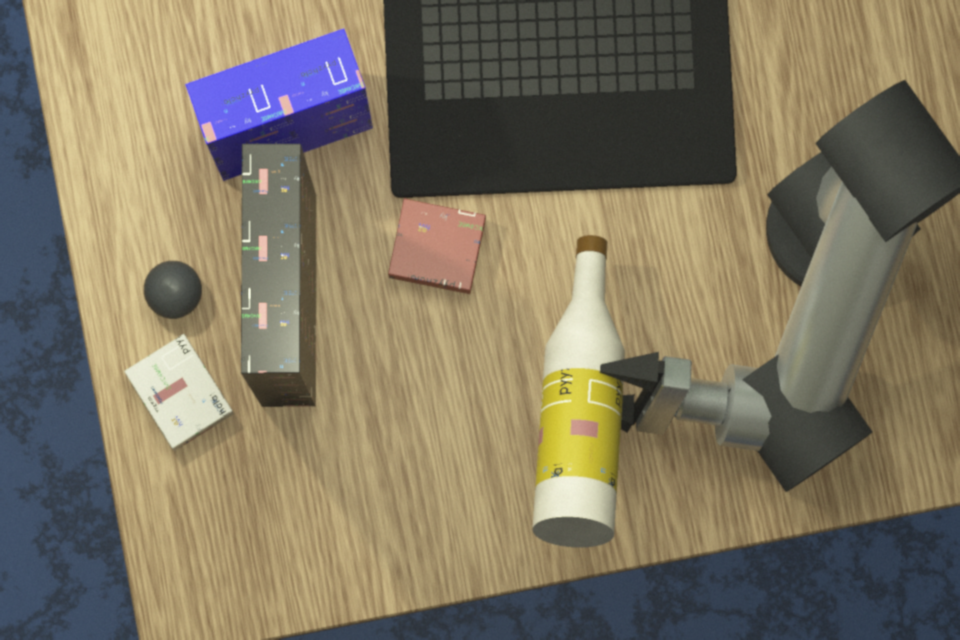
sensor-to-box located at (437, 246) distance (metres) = 3.42
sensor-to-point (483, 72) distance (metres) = 3.46
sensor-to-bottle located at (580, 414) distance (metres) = 3.28
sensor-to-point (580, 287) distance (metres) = 3.36
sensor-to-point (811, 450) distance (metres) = 3.31
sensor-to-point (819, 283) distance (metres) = 3.25
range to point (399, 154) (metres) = 3.45
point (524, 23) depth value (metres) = 3.46
